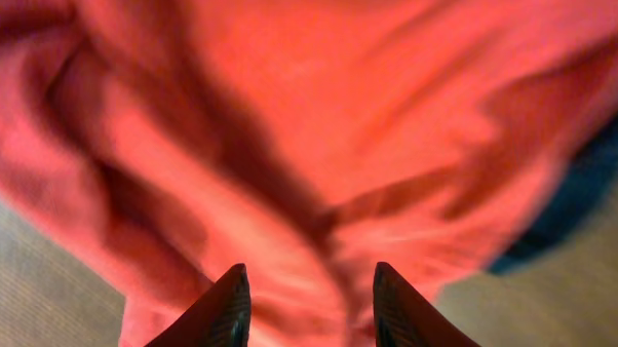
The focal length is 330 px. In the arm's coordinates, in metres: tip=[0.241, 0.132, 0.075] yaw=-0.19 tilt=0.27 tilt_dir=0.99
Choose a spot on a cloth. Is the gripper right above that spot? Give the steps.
Cloth: pixel (307, 127)
Going straight down, the gripper lands at: (295, 194)
Error right in the picture ≈ 0.007 m
Error up in the picture ≈ 0.035 m
Picture right, in the arm's axes = (cos(yaw), sin(yaw)) = (cos(-0.19), sin(-0.19)) = (0.982, -0.189)
Picture up, in the arm's axes = (-sin(yaw), cos(yaw)) = (0.189, 0.982)
Move = error right · picture right + error up · picture up = 0.007 · (0.982, -0.189) + 0.035 · (0.189, 0.982) = (0.013, 0.033) m
Goal = tip + move = (0.241, 0.132) + (0.013, 0.033) = (0.254, 0.165) m
Distance to move = √(0.013² + 0.033²) = 0.035 m
Lined up (within 0.02 m)? 0.035 ≥ 0.02, so no
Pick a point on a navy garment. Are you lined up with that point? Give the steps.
Navy garment: pixel (599, 162)
Going straight down, the gripper lands at: (295, 194)
Error right in the picture ≈ 0.170 m
Error up in the picture ≈ 0.016 m
Picture right, in the arm's axes = (cos(yaw), sin(yaw)) = (cos(-0.19), sin(-0.19)) = (0.982, -0.189)
Picture up, in the arm's axes = (-sin(yaw), cos(yaw)) = (0.189, 0.982)
Move = error right · picture right + error up · picture up = 0.170 · (0.982, -0.189) + 0.016 · (0.189, 0.982) = (0.170, -0.016) m
Goal = tip + move = (0.241, 0.132) + (0.170, -0.016) = (0.411, 0.116) m
Distance to move = √(0.170² + (-0.016)²) = 0.171 m
Lined up (within 0.02 m)? 0.171 ≥ 0.02, so no
